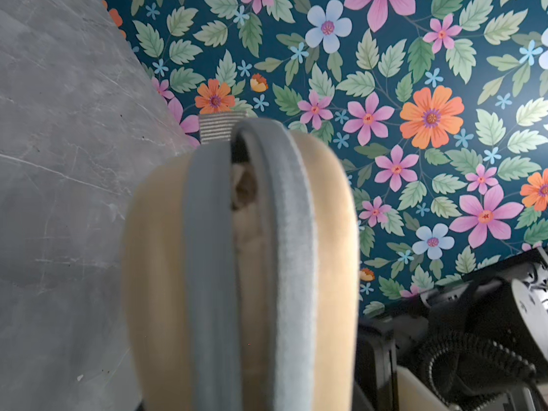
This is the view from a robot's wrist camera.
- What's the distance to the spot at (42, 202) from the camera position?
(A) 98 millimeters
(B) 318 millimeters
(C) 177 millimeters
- B
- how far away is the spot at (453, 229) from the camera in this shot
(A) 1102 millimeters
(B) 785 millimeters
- B
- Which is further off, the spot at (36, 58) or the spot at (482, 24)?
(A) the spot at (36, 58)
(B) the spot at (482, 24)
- B
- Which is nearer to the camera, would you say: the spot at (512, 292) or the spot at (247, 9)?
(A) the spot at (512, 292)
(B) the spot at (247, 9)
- A
